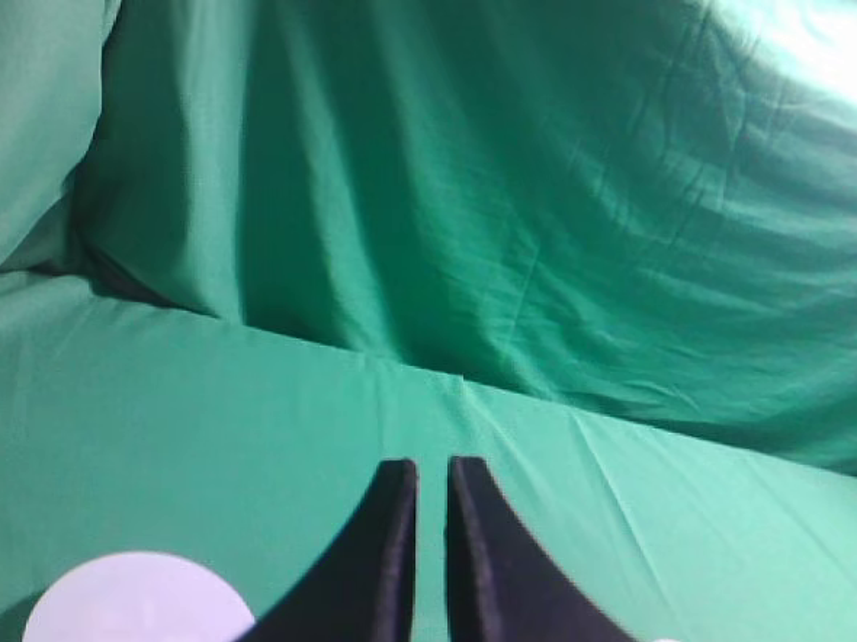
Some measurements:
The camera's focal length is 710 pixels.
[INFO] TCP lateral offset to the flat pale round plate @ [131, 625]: Left 6.1 in.
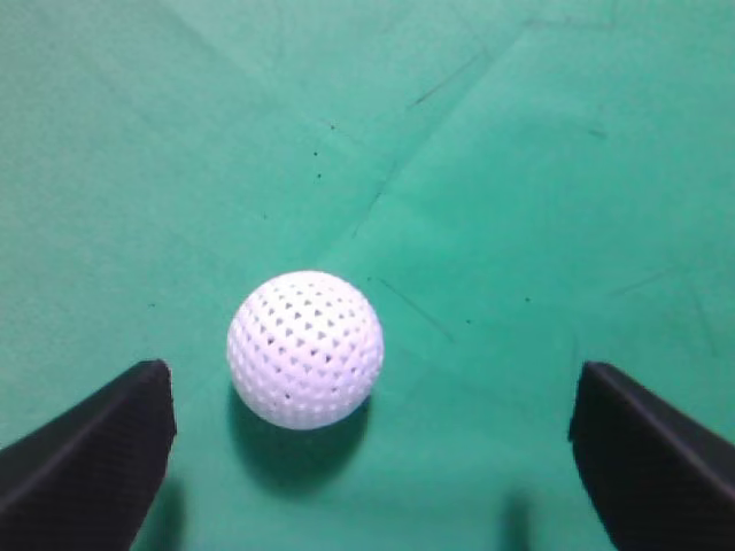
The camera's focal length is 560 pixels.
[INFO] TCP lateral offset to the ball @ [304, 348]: Left 0.6 in.
